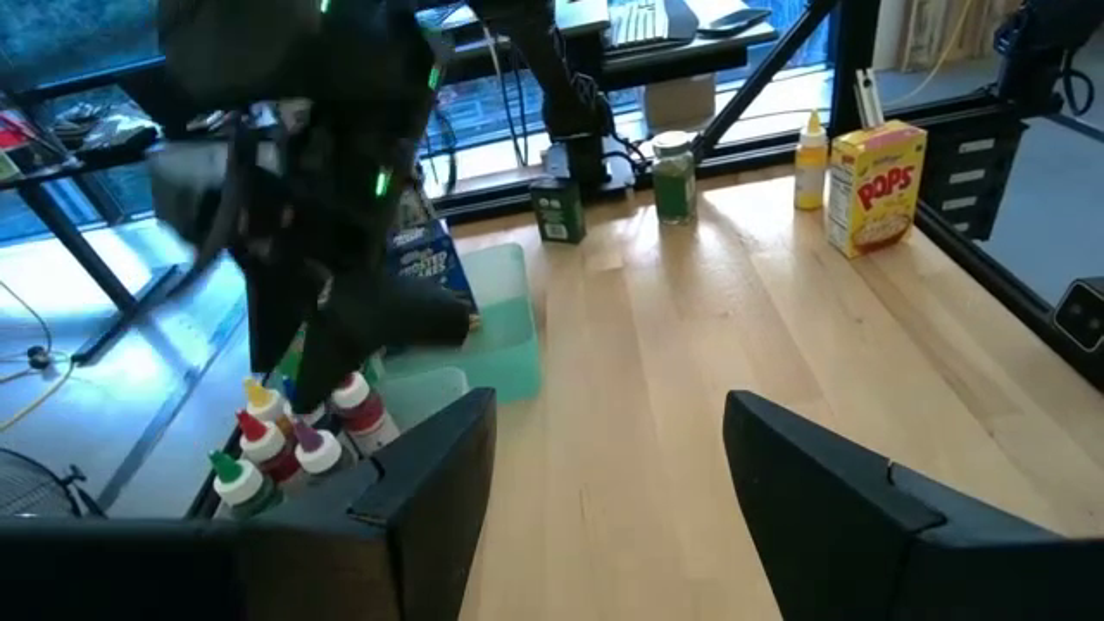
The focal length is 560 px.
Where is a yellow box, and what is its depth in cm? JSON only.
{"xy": [875, 154], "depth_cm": 53.1}
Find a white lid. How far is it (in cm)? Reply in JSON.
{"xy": [238, 490], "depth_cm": 37.9}
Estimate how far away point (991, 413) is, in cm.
41.5
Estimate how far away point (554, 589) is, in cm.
37.7
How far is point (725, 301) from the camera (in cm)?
57.9
